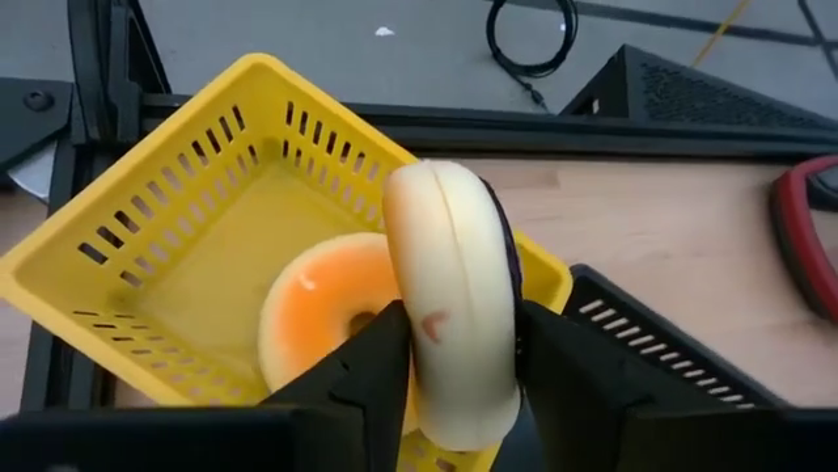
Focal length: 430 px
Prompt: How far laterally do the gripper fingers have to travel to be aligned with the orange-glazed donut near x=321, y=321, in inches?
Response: 2.0 in left.

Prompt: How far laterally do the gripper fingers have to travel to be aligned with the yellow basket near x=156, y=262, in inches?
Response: 4.7 in left.

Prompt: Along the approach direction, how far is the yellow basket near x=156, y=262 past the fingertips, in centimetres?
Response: 6.2 cm.

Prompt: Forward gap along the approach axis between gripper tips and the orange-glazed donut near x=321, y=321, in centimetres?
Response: 4.8 cm.

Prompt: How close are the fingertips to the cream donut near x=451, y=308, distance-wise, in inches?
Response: 0.8 in.

